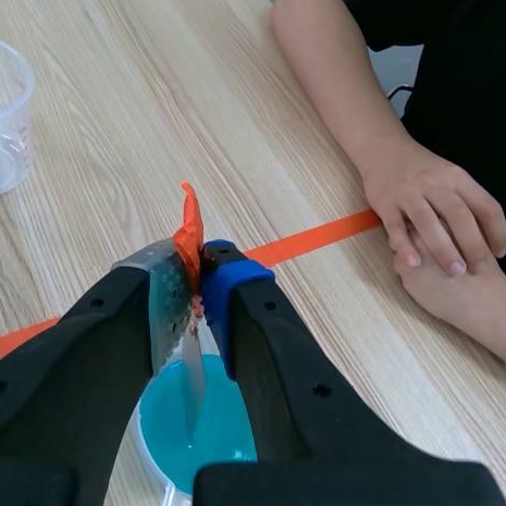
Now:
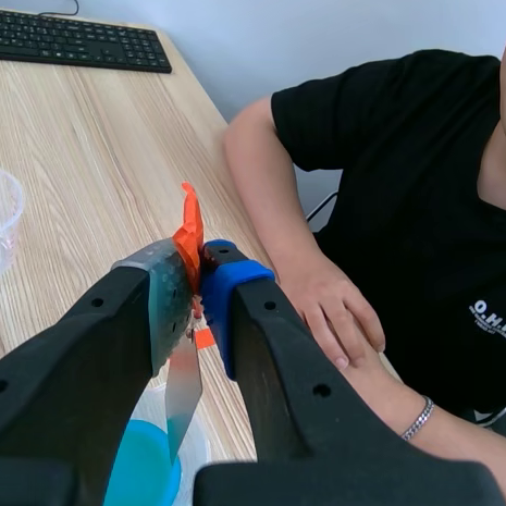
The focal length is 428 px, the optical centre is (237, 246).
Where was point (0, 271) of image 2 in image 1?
[16, 181]
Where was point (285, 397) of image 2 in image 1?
on the gripper
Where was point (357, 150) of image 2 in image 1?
[450, 6]
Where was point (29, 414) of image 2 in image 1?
on the gripper
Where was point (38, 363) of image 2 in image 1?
on the gripper
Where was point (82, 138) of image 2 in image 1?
[99, 24]
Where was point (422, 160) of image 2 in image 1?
out of view
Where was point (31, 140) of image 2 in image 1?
[37, 28]
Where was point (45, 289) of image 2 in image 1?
[73, 202]
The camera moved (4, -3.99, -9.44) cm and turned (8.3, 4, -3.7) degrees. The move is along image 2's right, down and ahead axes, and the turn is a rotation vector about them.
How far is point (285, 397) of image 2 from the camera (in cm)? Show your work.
Same point in image 1: it moves with the camera, so can't triangulate
Depth ~ 6.5 cm
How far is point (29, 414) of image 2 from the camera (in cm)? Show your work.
Same point in image 1: it moves with the camera, so can't triangulate
Depth ~ 6.0 cm
